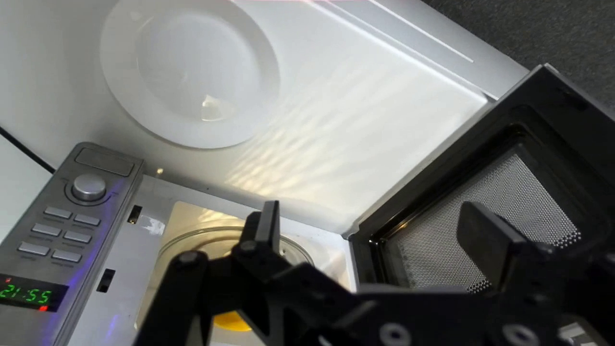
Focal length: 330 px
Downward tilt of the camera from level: 47 degrees
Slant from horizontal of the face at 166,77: 5 degrees
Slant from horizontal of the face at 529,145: 81 degrees
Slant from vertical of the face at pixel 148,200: 1 degree
